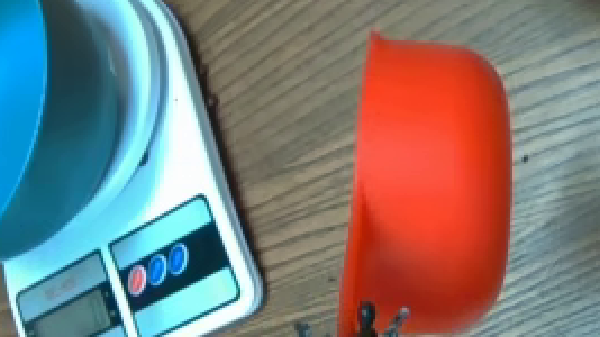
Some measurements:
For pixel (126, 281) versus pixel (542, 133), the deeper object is pixel (126, 281).
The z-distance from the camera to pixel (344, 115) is 0.358 meters.
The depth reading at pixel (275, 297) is 0.367 meters.
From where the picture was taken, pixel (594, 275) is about 0.289 meters away.
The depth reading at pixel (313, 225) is 0.361 meters.
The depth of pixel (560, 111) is 0.303 meters.
